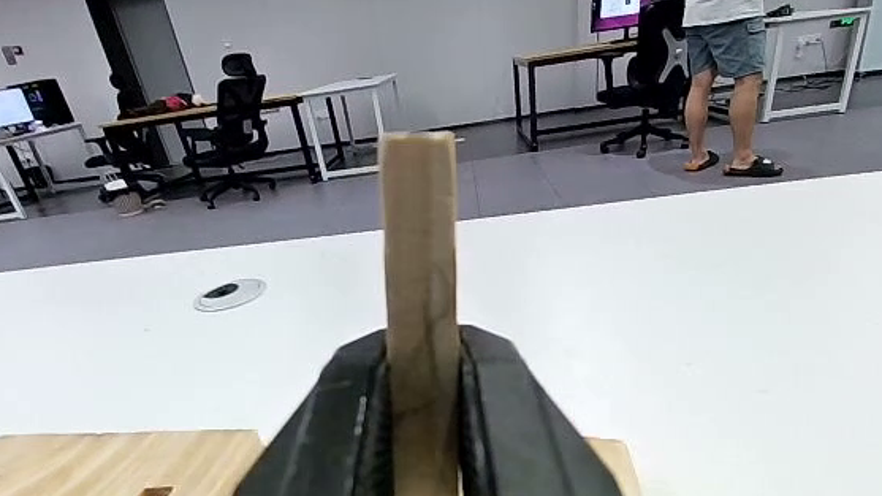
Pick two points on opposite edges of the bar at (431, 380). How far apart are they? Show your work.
True size ≈ 1.1 cm
Opposite edges: (390, 382), (456, 380)
Size in pixels = √((456 − 390)² + (382 − 380)²) = 66 px
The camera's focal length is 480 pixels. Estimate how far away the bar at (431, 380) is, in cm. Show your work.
Depth = focal length × true size / size in pixels = 480 × 1.1 / 66 = 8.0 cm
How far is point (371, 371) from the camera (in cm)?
7.8
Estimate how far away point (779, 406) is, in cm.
21.0
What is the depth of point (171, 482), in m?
0.175
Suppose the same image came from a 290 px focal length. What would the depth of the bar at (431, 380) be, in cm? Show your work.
Depth = focal length × true size / size in pixels = 290 × 1.1 / 66 = 4.8 cm
